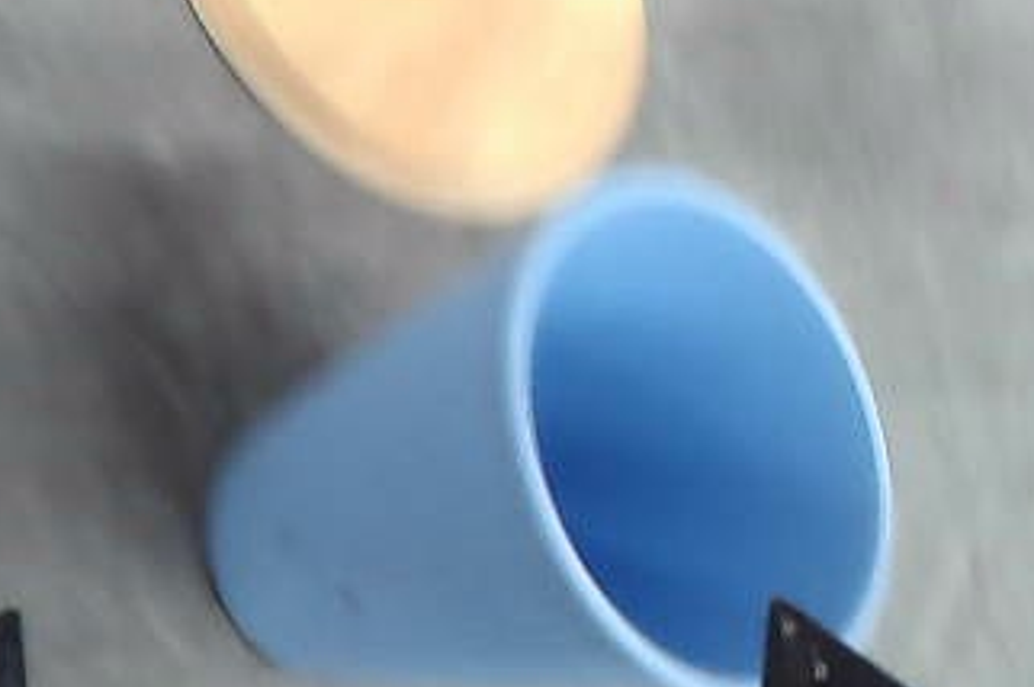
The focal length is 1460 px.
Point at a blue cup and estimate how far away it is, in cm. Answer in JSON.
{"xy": [534, 492], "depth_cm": 20.0}
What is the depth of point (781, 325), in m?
0.256
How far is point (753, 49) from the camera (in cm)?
46.4
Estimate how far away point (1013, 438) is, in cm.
48.5
